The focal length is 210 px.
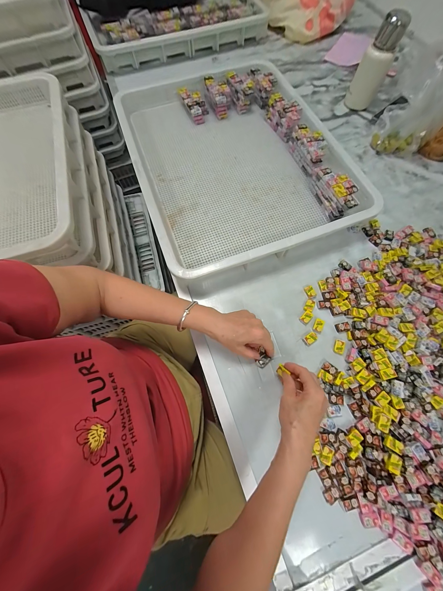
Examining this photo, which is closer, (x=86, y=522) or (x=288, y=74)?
(x=86, y=522)

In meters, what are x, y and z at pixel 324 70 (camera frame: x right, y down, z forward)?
(0.370, -0.810, 0.769)

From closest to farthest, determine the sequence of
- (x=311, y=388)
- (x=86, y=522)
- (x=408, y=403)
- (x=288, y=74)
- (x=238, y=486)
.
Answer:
1. (x=86, y=522)
2. (x=311, y=388)
3. (x=408, y=403)
4. (x=238, y=486)
5. (x=288, y=74)

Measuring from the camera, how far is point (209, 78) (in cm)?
61.6

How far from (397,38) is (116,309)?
3.108 ft

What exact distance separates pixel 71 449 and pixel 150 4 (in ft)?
4.567

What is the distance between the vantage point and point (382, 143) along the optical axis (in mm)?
595

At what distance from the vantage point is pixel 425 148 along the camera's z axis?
0.591 meters

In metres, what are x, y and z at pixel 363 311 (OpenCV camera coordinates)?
(0.287, 0.033, 0.431)

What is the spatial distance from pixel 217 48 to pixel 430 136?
31.28 inches

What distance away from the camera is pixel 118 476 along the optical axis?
20.1cm

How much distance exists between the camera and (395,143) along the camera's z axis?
0.590m

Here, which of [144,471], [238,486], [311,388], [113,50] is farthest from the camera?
[113,50]

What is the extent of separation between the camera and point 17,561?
130mm

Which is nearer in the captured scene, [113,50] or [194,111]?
[194,111]

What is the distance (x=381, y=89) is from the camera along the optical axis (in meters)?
0.728

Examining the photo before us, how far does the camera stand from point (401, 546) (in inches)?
12.34

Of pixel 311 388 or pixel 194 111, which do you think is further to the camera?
pixel 194 111

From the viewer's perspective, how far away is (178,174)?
0.544 meters

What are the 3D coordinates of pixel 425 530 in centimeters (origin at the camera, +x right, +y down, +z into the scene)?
(29.8, 34.4, 31.2)

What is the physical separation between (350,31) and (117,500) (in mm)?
1542

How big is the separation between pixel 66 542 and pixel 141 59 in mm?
1146

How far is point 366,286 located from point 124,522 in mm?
522
